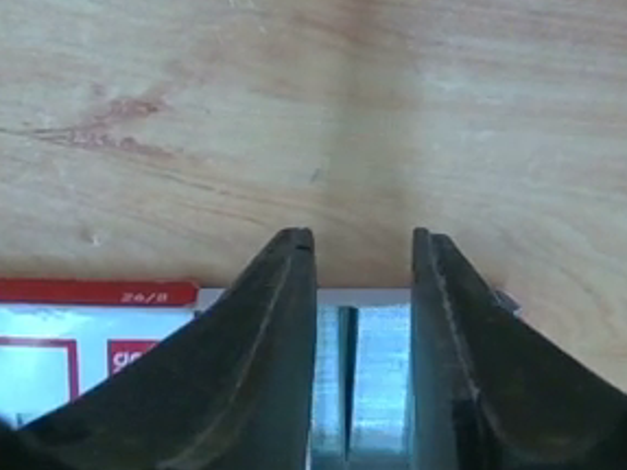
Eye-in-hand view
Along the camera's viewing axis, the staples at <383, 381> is 7.0 in out.
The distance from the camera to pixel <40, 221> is 6.8 in.
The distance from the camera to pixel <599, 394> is 3.3 in.
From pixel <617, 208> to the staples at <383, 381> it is 2.1 in.
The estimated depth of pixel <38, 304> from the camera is 6.6 in.
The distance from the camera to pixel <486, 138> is 6.5 in.
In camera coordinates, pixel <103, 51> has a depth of 6.3 in.
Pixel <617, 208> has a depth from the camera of 6.8 in.
